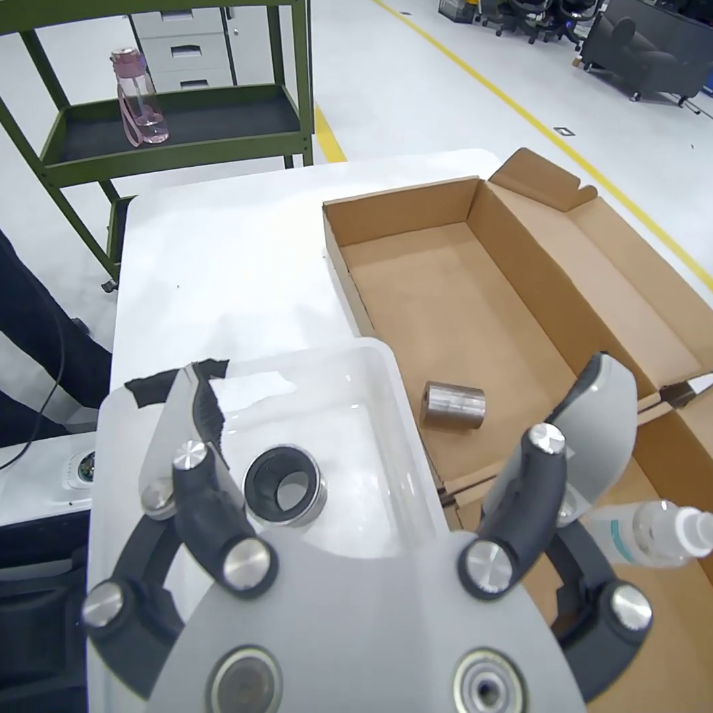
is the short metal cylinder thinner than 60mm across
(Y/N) Y.
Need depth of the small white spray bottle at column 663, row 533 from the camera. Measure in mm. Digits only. 169
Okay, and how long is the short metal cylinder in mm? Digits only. 56
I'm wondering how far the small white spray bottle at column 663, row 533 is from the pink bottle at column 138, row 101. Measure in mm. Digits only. 1213
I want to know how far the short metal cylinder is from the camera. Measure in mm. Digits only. 280
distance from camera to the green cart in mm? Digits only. 768
